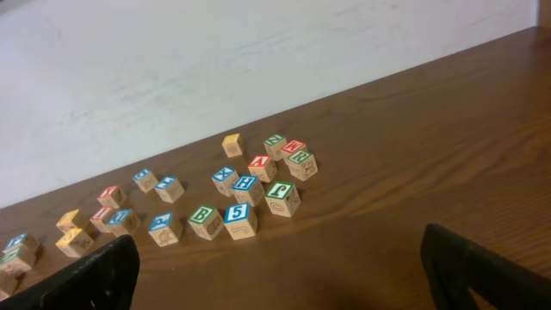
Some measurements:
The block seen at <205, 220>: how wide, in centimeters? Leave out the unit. 4.0
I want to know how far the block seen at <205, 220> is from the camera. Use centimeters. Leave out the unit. 34.4
